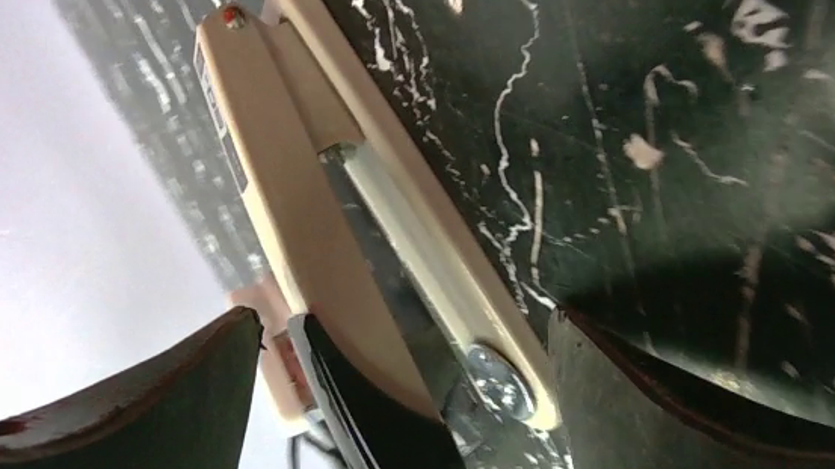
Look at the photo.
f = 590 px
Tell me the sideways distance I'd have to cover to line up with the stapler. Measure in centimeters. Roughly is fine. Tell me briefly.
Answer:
Close to 3 cm left.
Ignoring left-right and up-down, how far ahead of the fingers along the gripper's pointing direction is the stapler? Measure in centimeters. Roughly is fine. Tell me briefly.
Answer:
Looks like 5 cm.
